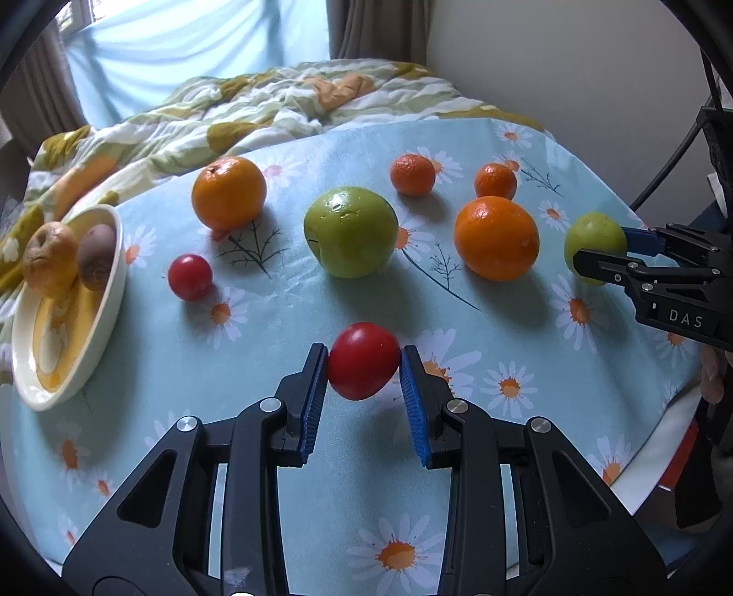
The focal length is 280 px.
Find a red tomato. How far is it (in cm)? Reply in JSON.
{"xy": [364, 361], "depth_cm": 11.1}
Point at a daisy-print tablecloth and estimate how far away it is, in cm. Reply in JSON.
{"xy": [389, 489], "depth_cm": 11.5}
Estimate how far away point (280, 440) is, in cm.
6.9
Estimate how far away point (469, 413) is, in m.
0.073
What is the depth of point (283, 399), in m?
0.083
